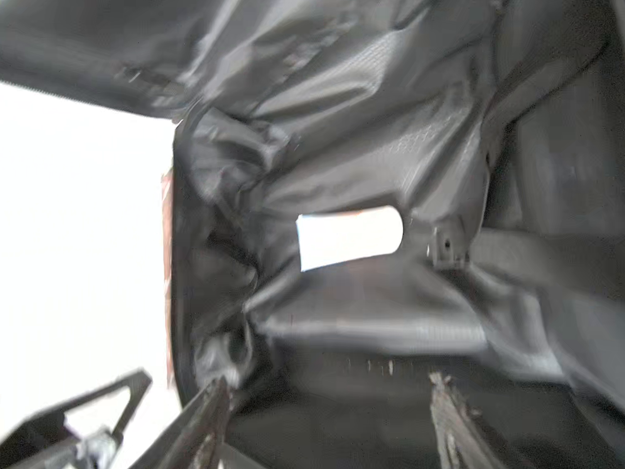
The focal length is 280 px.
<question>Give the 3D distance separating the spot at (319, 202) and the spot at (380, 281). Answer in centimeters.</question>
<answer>10.1</answer>
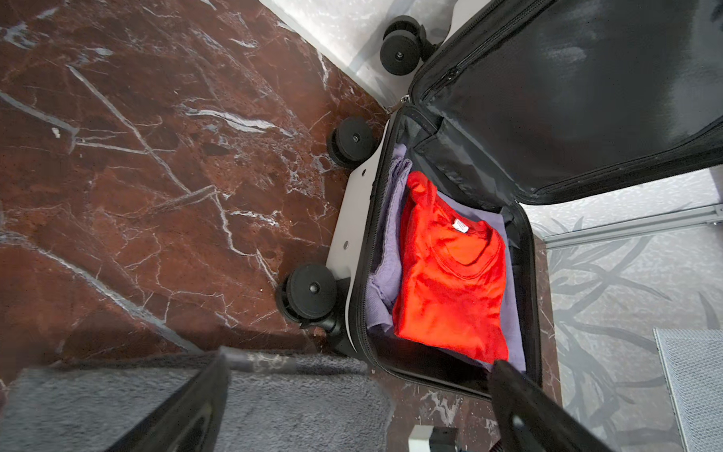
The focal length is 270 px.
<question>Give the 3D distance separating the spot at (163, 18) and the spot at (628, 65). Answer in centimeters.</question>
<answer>52.5</answer>
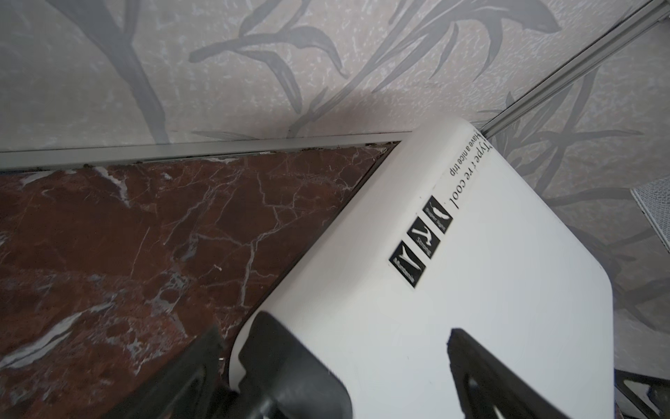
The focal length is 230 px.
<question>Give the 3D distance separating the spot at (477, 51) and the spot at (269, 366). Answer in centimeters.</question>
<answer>52.5</answer>
